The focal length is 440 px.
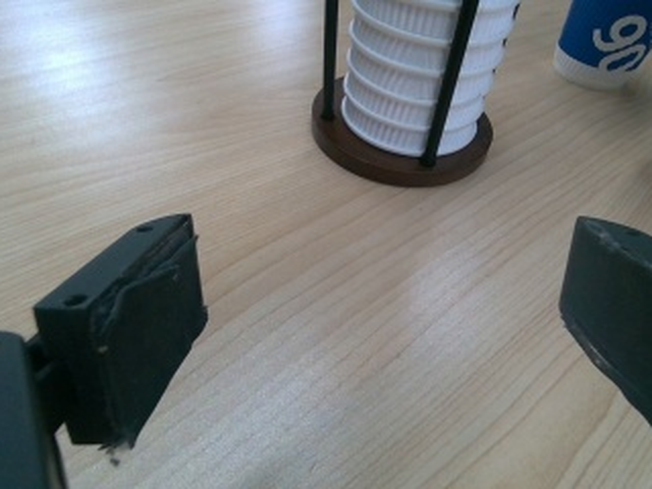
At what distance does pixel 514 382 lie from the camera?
0.16 metres

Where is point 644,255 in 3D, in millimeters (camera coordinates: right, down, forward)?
(55, 2, 73)

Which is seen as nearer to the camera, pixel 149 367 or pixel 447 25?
pixel 149 367

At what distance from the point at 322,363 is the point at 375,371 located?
0.02 metres

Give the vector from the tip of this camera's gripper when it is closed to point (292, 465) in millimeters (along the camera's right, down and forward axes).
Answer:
(-28, 62, 26)

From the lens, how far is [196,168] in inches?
9.06

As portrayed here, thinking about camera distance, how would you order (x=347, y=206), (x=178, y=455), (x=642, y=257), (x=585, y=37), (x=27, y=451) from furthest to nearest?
(x=585, y=37) > (x=347, y=206) > (x=178, y=455) > (x=642, y=257) > (x=27, y=451)

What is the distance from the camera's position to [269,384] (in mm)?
155

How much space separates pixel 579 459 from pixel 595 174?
0.17m

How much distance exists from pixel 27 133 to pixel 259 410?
19.9 centimetres

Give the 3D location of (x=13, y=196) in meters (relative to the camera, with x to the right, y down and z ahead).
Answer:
(-0.142, -0.022, 0.208)

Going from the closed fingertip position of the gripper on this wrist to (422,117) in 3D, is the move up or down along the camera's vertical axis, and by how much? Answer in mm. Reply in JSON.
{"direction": "up", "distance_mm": 69}

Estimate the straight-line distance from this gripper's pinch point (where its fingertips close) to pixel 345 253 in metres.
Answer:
0.09

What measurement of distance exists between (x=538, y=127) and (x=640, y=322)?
246mm

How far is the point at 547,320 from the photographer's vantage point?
179 mm

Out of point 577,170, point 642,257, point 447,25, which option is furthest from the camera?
point 577,170

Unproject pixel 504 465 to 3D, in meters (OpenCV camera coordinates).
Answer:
(0.058, 0.072, 0.140)

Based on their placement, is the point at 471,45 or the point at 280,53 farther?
the point at 280,53

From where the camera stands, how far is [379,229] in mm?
209

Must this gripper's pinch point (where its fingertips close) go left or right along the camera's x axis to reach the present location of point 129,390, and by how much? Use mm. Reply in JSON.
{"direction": "left", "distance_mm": 49}

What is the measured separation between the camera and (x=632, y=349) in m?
0.07

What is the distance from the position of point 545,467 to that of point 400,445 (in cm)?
4.8

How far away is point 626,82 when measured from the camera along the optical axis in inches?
13.27

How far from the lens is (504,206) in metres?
0.23

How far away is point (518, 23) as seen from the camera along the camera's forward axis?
40.3 cm

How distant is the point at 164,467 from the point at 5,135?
0.20 meters
